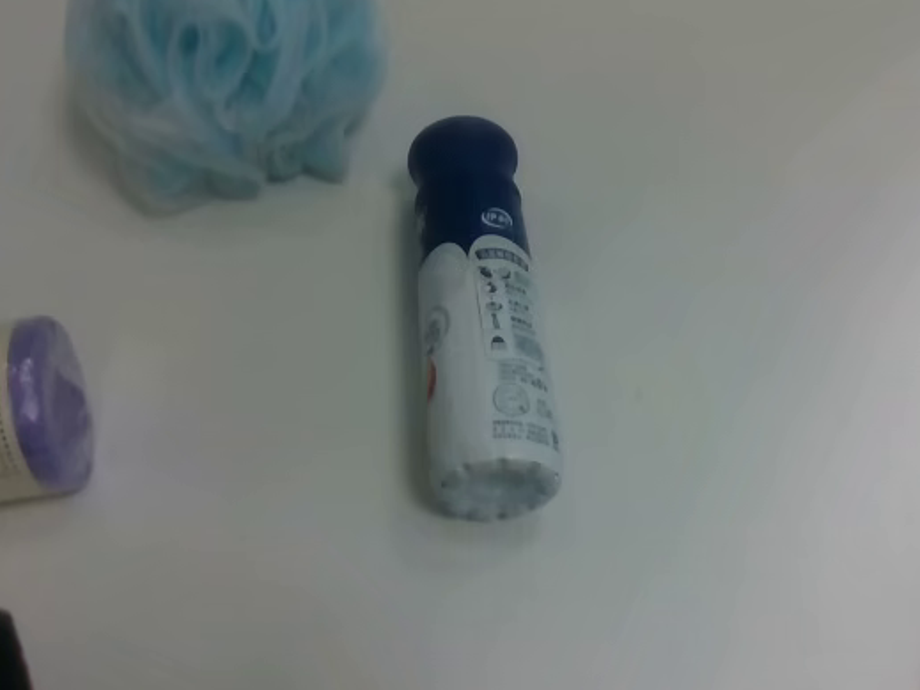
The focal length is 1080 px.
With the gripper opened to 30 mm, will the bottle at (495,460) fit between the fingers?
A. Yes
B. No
B.
